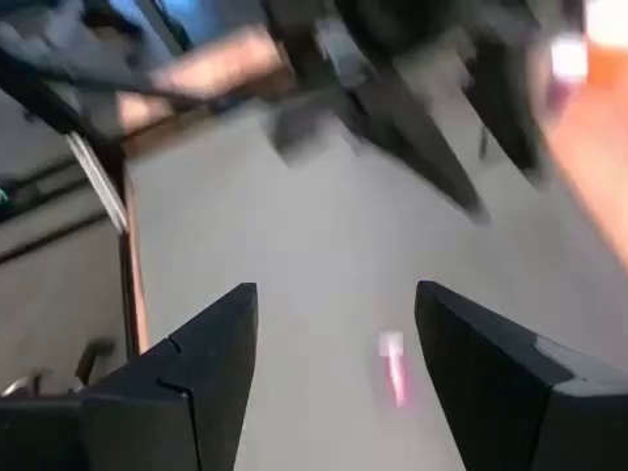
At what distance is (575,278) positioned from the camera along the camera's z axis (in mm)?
468

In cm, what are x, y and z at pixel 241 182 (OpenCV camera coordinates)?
(-11.1, -8.1, 64.5)

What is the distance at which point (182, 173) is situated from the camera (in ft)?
2.257

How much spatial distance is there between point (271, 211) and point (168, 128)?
25.8 centimetres

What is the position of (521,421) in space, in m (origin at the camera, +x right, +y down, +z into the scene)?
(0.032, 0.029, 0.067)

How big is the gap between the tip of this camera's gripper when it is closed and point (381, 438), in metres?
0.406

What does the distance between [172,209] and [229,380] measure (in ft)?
2.051

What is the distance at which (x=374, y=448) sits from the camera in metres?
0.456

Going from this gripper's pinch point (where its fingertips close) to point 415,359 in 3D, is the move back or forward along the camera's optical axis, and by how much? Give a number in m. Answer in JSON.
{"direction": "forward", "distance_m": 0.371}

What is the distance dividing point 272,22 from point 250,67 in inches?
6.43

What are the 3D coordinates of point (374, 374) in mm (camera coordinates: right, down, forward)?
(69, 158, 485)

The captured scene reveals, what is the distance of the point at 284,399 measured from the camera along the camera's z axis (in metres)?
0.501

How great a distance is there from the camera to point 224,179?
65.8cm

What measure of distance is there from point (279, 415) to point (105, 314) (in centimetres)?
31.1

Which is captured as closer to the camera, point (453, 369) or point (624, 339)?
point (453, 369)

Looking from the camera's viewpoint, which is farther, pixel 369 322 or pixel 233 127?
pixel 233 127

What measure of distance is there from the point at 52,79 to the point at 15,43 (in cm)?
5.7

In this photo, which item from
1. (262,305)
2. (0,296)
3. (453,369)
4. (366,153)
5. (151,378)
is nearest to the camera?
(151,378)

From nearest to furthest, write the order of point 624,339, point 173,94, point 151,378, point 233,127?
point 151,378 → point 624,339 → point 173,94 → point 233,127

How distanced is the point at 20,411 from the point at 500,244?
20.87 inches

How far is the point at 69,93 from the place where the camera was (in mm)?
581

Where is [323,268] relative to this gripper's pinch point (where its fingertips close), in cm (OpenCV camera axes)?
(0.4, 2.5, 44.4)

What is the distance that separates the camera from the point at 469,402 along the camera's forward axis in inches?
3.25

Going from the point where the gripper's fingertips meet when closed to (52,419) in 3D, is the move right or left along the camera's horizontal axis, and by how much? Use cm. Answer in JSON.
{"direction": "left", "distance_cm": 2.9}

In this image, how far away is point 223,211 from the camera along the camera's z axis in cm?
63.5

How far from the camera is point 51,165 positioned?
2.407 feet

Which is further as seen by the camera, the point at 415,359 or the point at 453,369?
the point at 415,359
